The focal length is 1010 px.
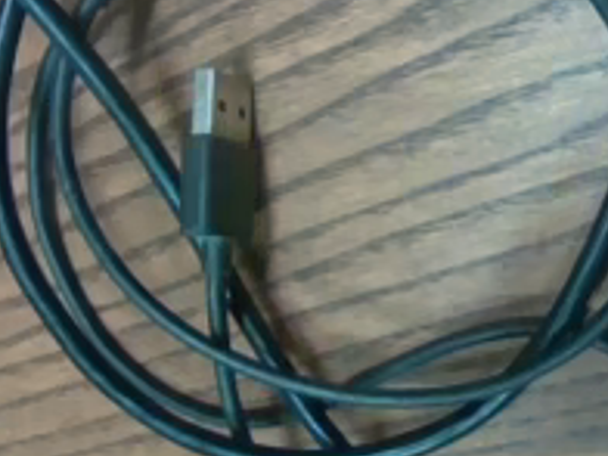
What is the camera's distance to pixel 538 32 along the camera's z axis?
171 millimetres

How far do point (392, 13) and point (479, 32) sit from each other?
17mm

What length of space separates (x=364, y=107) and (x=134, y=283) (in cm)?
5.8

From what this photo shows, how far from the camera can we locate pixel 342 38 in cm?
19.1

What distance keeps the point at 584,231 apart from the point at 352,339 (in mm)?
53

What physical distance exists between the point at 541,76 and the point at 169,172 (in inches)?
2.86

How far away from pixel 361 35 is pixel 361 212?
0.03m

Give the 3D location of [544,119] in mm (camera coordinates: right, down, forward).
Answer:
(42, -19, 173)

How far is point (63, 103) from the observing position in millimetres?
215

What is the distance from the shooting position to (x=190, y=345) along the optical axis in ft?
0.66

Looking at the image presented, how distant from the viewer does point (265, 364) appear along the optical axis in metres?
0.20

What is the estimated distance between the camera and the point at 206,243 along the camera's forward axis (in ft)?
0.64

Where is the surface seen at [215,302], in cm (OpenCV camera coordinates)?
(-1.6, 1.4, 19.9)

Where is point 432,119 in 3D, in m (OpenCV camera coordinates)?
(0.024, -0.019, 0.184)

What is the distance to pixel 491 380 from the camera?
0.17 meters

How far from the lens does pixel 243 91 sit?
200mm

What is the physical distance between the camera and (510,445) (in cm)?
18.7

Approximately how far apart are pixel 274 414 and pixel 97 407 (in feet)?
0.15
